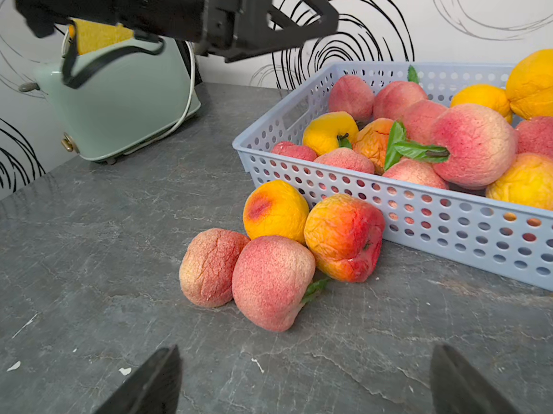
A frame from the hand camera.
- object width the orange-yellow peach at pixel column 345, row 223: 70 mm
